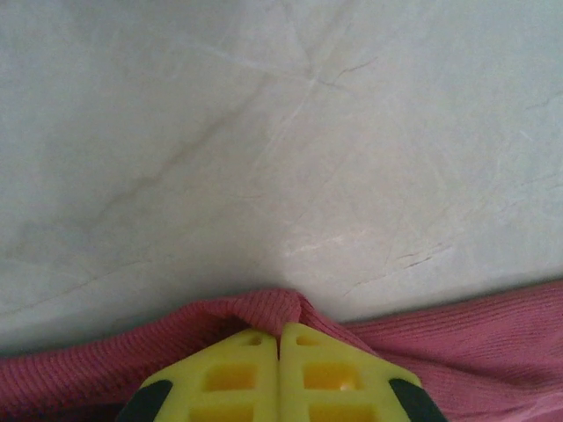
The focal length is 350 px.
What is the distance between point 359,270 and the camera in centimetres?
10.7

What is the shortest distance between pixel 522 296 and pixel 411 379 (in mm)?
100

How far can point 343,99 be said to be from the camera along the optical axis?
8.1 centimetres

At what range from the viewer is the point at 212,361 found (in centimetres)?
7.0

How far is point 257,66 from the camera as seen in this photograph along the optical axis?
0.236 feet

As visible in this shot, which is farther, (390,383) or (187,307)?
(187,307)

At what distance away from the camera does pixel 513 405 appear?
0.149 meters

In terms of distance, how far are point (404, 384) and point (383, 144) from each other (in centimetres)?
5.6

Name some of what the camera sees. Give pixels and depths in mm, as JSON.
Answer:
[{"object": "red cloth", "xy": [264, 308], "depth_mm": 87}]

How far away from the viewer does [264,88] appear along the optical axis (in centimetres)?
7.4

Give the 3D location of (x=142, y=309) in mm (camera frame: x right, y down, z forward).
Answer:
(-36, 26, 92)

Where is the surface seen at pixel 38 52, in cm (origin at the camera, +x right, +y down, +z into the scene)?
(-4.2, -2.8, 6.0)

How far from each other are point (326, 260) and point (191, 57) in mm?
64

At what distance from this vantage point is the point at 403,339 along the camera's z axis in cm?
12.0

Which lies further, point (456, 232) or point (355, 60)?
point (456, 232)

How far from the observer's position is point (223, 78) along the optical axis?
7.1 centimetres

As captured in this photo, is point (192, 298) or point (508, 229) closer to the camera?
point (192, 298)
